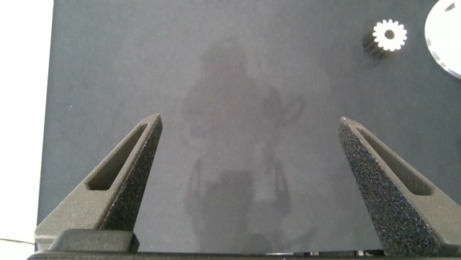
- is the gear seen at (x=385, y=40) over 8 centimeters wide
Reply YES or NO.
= NO.
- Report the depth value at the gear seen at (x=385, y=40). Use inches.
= 11.6
